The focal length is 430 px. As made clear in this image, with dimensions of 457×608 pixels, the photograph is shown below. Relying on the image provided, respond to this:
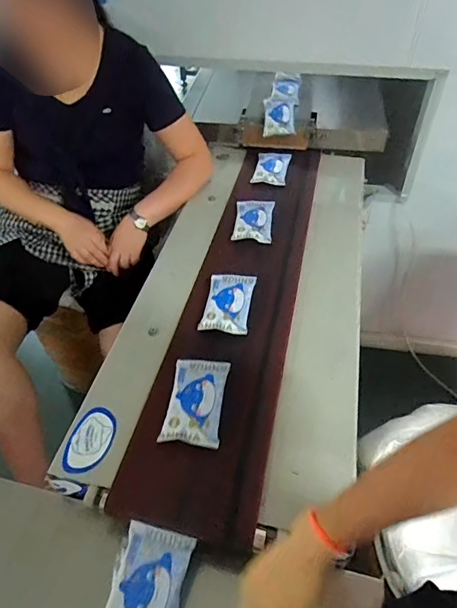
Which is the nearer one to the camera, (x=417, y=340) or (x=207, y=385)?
(x=207, y=385)

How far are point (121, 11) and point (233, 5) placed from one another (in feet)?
1.18

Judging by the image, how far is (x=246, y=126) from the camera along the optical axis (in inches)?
48.32

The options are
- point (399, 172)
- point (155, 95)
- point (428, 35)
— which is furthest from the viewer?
point (399, 172)

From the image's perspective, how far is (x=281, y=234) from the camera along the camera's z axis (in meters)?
0.97

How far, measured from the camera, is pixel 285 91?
1318mm

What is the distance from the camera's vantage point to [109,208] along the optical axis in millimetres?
1124

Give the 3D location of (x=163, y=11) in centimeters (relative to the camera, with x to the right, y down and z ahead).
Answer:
(-15.4, -69.7, 102.9)

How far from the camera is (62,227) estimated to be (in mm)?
1020

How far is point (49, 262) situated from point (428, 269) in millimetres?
1195

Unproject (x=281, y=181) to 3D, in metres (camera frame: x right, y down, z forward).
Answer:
(0.134, -0.313, 1.106)

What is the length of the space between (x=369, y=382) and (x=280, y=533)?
4.212ft

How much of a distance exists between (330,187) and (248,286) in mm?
637

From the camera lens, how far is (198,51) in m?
1.14

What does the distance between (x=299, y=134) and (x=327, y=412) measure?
818mm

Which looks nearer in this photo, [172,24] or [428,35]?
[428,35]

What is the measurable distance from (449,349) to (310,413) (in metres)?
1.21

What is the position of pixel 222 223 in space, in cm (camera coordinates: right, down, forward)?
(-1.5, -18.7, 99.9)

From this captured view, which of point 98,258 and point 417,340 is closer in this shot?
point 98,258

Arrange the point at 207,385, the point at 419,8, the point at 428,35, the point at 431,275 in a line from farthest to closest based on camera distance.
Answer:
the point at 431,275 > the point at 428,35 > the point at 419,8 > the point at 207,385

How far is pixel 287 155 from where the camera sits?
3.850 feet

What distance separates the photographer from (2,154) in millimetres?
1015

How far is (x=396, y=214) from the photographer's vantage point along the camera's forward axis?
1340 millimetres
